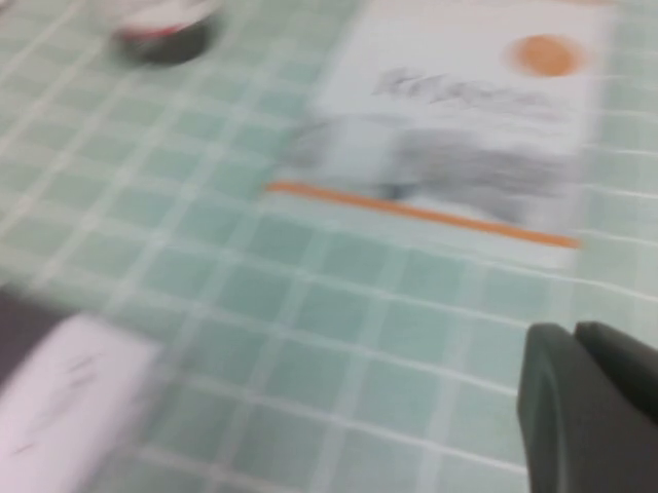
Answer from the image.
The picture puts the spot at pixel [297, 419] at a depth of 31 centimetres.
The depth of the spot at pixel [53, 458] is 28 centimetres.
From the viewpoint of this photo, the spot at pixel [205, 67] is 49 centimetres away.
The 3D distance between the spot at pixel [531, 400] and the spot at pixel [239, 68] comes to 43 centimetres.
In this image, the depth of the spot at pixel [464, 381] is roughly 32 centimetres.
The camera is separated from the spot at pixel [239, 68] by 49 centimetres.
The camera is separated from the spot at pixel [531, 400] by 11 centimetres.
